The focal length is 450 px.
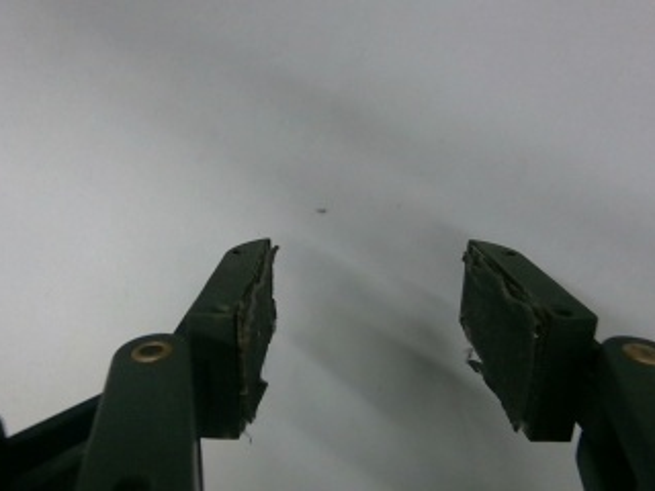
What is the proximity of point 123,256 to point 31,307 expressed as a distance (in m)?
0.031

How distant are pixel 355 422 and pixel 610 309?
74mm

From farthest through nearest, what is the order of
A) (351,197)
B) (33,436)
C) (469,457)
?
(351,197) → (469,457) → (33,436)

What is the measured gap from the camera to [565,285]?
120 millimetres

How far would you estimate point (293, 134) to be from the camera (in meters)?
0.140

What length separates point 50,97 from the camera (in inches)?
5.99

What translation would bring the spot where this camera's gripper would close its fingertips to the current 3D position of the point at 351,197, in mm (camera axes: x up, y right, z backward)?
(21, -2, -20)

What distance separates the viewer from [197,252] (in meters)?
0.132

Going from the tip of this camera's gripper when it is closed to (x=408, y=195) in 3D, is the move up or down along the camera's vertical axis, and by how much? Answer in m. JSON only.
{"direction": "up", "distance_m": 0.021}

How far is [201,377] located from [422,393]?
65 millimetres

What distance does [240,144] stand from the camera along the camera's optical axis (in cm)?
14.0

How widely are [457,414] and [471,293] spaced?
0.039m

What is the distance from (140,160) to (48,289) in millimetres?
48

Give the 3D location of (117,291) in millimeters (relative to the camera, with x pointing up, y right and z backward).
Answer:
(-13, -61, -130)

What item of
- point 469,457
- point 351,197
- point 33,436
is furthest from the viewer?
point 351,197

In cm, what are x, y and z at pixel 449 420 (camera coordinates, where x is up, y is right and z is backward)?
(-4.5, 3.1, -11.3)

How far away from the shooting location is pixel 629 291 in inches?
4.66

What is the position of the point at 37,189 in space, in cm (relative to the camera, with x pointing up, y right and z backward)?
(1.8, -9.3, -14.2)

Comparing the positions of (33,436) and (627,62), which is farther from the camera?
(627,62)

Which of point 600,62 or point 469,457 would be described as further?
point 600,62

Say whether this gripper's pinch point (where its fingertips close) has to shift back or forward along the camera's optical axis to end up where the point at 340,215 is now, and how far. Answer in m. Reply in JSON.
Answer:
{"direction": "forward", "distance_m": 0.019}

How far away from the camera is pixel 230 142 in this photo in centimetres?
14.1

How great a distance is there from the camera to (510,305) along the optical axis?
7.6 cm

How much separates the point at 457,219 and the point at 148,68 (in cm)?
11.5

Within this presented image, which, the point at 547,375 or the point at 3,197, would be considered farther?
the point at 3,197

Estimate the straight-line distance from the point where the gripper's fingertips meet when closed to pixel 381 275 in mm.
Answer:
14

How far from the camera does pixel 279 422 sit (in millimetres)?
116
